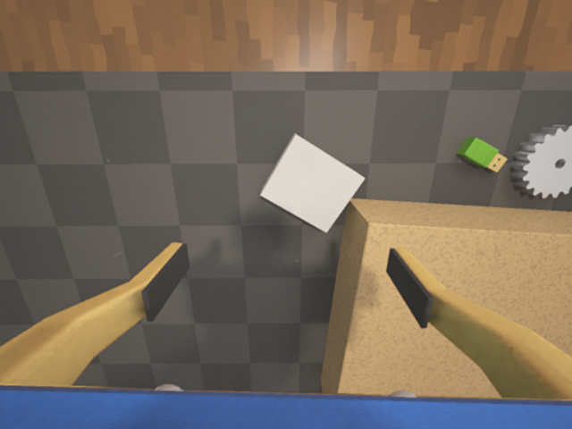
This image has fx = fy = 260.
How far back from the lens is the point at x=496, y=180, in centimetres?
21.4 centimetres or so.
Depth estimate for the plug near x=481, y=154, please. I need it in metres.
Close to 0.197 metres.
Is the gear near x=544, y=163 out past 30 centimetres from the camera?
no
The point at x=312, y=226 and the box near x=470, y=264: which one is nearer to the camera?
The box near x=470, y=264 is nearer.
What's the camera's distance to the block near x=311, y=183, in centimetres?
Roughly 18.8 centimetres.
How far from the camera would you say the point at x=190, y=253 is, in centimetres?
About 23.5 centimetres.
